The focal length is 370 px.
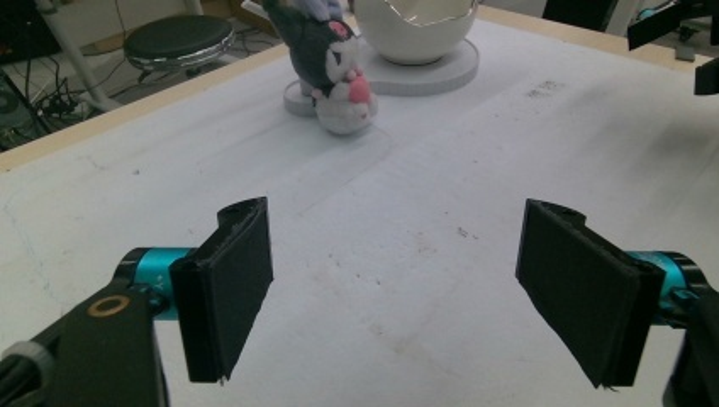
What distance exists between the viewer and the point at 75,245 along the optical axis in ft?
0.875

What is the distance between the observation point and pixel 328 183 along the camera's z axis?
30.5cm

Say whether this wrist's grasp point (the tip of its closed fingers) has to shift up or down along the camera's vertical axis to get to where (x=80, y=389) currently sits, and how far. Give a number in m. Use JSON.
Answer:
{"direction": "down", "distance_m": 0.016}

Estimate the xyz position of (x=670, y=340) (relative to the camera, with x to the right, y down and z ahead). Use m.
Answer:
(0.175, 0.077, 0.206)

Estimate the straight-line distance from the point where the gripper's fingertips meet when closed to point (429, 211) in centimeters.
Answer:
17.3

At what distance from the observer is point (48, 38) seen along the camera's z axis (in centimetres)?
164.6

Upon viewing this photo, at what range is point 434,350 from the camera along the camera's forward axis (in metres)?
0.206

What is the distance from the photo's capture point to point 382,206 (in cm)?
28.6

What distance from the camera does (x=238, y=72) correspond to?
50.1 centimetres

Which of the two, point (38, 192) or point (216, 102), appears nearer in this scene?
point (38, 192)

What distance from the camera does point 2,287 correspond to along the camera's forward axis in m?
0.243

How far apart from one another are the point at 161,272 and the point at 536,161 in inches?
12.36

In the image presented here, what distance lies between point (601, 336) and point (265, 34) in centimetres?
244.9

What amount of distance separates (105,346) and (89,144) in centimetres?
38.8

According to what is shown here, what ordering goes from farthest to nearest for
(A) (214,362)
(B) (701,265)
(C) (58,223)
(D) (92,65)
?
(D) (92,65)
(C) (58,223)
(B) (701,265)
(A) (214,362)

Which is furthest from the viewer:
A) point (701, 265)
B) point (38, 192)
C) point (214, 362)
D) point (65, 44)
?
point (65, 44)

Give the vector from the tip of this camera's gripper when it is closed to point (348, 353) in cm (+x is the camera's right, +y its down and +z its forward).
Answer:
(-1.6, 7.6, 9.2)

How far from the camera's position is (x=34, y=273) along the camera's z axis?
0.821ft

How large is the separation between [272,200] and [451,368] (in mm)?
178

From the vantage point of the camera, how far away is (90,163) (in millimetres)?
336

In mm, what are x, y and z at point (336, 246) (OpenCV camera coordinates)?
(-16, 30, 258)

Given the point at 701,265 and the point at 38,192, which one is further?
the point at 38,192

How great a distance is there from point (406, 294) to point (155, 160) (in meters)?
0.259

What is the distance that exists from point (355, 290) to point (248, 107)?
0.255 m

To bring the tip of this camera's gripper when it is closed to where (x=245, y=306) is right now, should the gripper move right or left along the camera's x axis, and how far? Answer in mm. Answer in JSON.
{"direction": "left", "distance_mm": 35}

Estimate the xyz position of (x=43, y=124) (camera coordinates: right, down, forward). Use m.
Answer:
(-1.202, -0.301, 1.387)

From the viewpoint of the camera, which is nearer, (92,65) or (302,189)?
(302,189)
